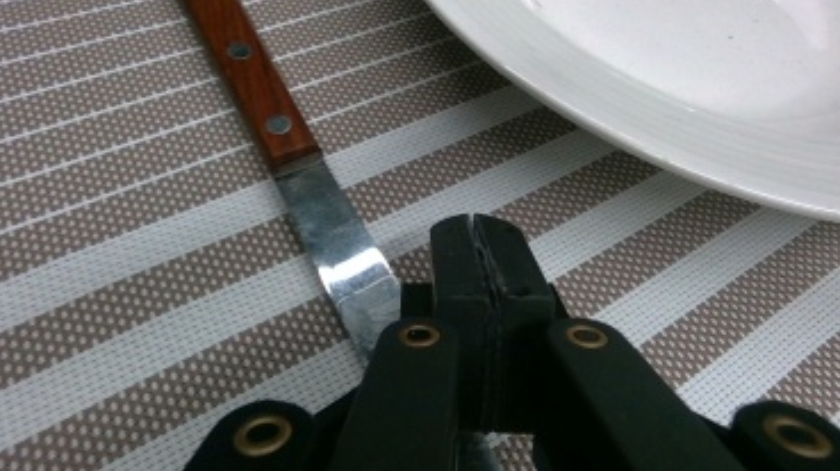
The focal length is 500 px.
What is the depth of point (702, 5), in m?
0.165
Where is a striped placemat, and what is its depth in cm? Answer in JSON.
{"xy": [142, 315], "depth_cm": 10.2}
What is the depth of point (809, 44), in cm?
16.1
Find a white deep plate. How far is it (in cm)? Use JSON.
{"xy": [725, 58], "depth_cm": 15.3}
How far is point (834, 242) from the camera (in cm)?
13.2
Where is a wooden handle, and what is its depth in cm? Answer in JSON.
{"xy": [251, 60], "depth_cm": 12.8}
